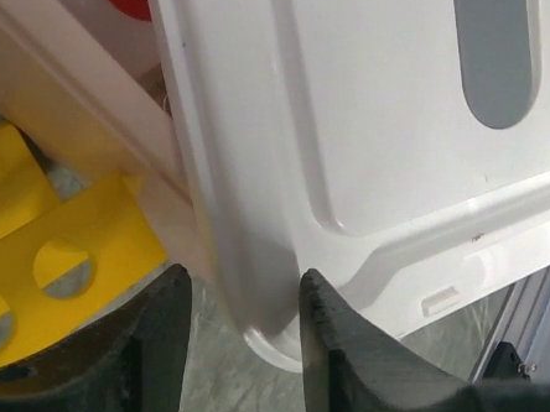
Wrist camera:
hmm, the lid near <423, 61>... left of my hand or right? From what I can see, right.
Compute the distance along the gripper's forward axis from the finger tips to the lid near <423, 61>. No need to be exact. I'd say 5 cm.
